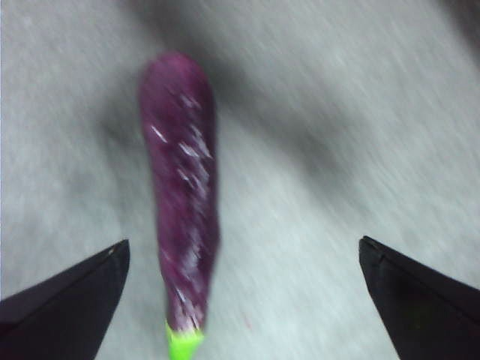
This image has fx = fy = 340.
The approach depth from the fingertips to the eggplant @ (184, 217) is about 4.5 cm.
